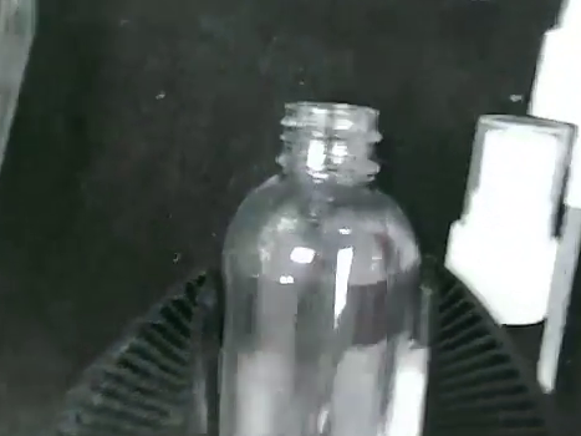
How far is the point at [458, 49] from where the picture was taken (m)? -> Approximately 0.114 meters
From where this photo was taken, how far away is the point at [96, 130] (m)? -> Approximately 0.129 meters
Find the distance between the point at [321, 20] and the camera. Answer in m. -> Approximately 0.114 meters
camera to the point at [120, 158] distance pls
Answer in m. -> Approximately 0.132 meters
